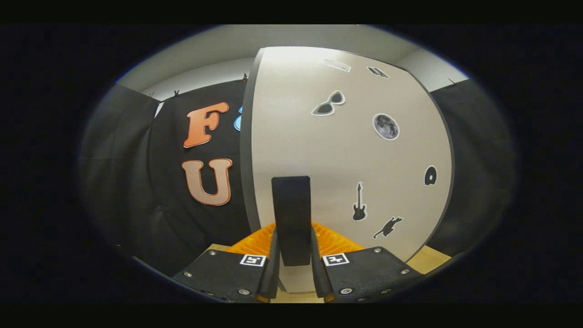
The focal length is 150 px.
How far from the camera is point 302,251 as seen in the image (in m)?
0.12

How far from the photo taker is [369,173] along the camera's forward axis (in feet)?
0.56

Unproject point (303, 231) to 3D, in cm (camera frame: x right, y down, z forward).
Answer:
(1.0, 6.6, 12.0)

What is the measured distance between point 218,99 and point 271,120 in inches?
31.83

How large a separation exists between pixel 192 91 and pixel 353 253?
3.943 feet

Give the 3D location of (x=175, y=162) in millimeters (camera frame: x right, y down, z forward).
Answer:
(-686, -35, 649)

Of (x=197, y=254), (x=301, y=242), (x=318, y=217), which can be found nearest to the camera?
(x=301, y=242)

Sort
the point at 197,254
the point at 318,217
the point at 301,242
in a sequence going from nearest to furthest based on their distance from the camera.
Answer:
the point at 301,242 → the point at 318,217 → the point at 197,254

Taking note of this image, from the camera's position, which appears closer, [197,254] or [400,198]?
[400,198]

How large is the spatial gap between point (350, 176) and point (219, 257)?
165mm

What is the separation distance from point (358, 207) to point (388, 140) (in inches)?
4.47

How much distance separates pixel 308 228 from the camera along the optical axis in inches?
4.74

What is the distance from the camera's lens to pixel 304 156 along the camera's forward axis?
0.17 meters

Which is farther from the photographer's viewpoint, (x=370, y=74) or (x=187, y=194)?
(x=187, y=194)

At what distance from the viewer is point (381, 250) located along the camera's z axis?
0.06m

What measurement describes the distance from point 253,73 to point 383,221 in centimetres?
34.0

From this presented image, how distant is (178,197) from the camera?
24.61 inches

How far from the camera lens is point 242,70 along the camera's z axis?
79.8 centimetres

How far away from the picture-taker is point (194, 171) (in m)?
0.68

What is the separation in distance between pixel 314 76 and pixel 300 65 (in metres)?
0.04

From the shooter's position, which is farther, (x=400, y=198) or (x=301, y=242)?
(x=400, y=198)

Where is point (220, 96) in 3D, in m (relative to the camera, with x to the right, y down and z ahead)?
(-0.450, -0.506, 0.730)

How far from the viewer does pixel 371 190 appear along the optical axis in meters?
0.17
